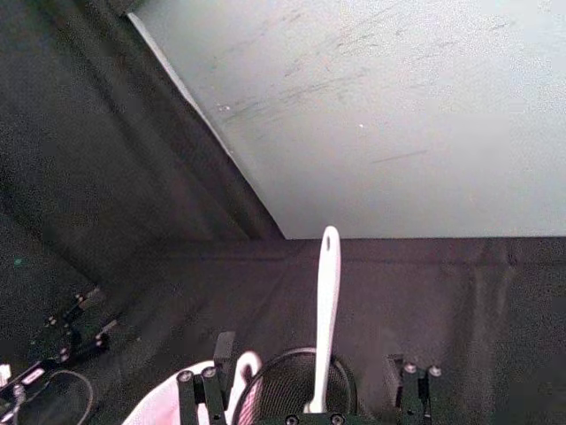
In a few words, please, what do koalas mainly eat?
Eucalyptus leaves
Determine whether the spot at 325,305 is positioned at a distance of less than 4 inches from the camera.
No.
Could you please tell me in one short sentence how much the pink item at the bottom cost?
I'm afraid I can't tell its price from the photo.
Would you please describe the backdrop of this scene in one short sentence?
The scene is enclosed by dark, slightly wrinkled fabric.
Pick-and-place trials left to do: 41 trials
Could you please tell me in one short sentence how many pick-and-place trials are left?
There are 41 trials left to do.
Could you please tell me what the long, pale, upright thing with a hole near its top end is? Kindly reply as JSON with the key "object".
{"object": "handle of a utensil"}
